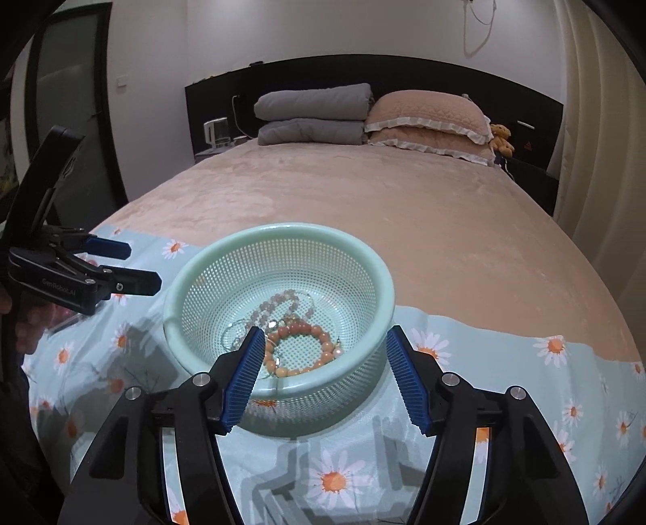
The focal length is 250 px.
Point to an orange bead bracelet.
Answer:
(301,347)

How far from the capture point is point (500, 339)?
222 millimetres

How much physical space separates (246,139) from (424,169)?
1.279 metres

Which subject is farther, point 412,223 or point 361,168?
point 361,168

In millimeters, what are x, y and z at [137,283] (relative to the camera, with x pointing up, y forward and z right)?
(-10, 137, -128)

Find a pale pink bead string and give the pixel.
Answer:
(275, 302)

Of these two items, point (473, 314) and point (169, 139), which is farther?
point (169, 139)

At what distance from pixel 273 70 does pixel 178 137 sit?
1.052 meters

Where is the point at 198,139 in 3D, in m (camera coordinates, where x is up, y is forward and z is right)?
(1.174, 1.836, -1.125)

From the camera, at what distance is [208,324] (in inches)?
9.70

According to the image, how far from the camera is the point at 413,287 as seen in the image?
12.01 inches

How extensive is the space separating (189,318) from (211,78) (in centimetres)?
221.0

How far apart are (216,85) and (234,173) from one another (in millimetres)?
1503

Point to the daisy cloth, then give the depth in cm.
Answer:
[505, 364], 19.5 cm

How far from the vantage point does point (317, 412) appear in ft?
0.627

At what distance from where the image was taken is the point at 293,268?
311 millimetres

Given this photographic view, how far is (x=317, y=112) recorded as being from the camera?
1.095 meters

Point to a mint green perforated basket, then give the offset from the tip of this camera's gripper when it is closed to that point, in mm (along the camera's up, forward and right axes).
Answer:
[283,232], offset (79, 161, -47)

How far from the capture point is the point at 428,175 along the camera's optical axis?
2.327 feet

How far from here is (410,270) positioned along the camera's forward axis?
13.02 inches

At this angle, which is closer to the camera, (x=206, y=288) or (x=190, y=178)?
(x=206, y=288)
